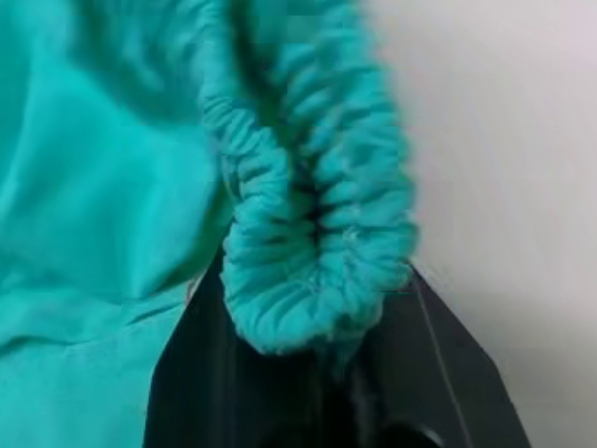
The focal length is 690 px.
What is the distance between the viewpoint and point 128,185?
0.317 feet

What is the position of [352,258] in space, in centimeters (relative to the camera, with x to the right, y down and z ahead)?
(0.5, 0.3, 6.7)

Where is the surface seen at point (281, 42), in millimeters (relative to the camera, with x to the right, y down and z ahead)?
(-2, -19, 71)

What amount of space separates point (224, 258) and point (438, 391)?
2.3 centimetres

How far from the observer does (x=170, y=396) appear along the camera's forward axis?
6.1cm

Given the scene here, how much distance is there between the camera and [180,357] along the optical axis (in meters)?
0.063

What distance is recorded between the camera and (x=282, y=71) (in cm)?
7.0

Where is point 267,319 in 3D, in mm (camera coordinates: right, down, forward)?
(-3, 9, 64)

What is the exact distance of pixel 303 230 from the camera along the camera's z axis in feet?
0.223

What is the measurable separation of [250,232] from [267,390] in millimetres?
15

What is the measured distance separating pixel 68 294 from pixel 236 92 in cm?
4.8

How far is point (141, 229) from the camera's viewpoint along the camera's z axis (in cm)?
9.6

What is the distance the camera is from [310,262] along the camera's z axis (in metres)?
0.068

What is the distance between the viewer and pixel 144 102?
0.312 ft

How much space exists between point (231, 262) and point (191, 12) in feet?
0.103

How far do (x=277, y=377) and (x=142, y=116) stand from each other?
1.89 inches

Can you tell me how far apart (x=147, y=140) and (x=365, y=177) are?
0.131 feet

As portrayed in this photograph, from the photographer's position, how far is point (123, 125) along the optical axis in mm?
97
